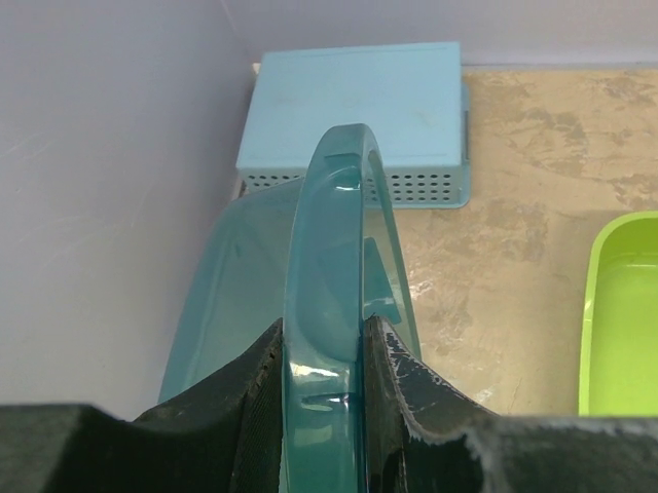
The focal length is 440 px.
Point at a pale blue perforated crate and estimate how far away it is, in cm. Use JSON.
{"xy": [389, 87], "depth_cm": 54.2}
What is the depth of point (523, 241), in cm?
52.4
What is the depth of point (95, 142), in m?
0.409
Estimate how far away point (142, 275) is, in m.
0.482
